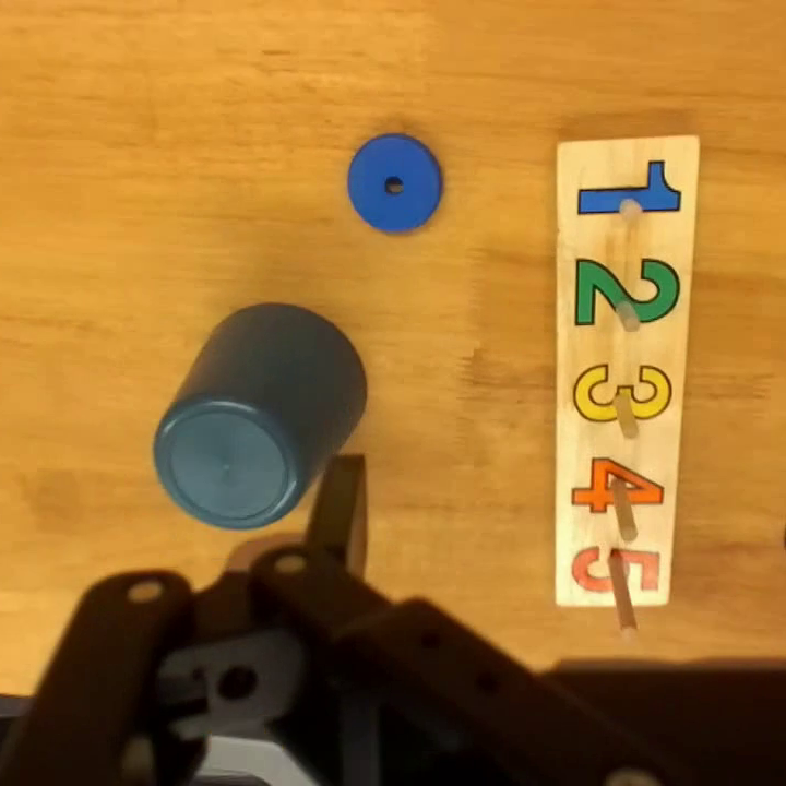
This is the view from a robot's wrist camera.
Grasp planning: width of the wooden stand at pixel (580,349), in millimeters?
Roughly 55 millimeters
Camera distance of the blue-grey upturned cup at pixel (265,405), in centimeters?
Roughly 28.3 centimeters
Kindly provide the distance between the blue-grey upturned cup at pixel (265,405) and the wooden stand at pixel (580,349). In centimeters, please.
Roughly 13.9 centimeters
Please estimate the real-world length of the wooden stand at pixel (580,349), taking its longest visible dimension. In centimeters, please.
Roughly 22.4 centimeters
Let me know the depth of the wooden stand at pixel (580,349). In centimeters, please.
Roughly 34.5 centimeters
